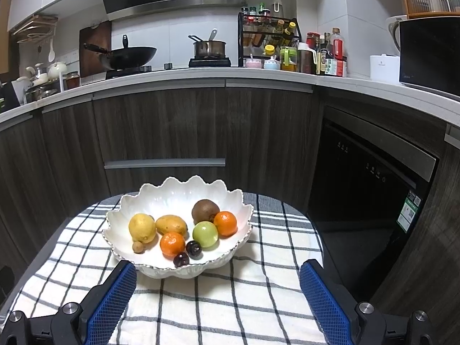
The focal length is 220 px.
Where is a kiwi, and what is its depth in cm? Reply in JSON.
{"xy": [205, 209], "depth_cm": 44.2}
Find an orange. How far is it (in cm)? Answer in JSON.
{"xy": [225, 220], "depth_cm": 41.5}
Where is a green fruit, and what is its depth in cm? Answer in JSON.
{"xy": [205, 233], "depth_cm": 39.6}
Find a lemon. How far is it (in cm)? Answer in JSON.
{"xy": [141, 225], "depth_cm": 39.8}
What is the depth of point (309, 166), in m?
0.946
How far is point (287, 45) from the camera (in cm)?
102.5
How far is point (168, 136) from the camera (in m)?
0.913
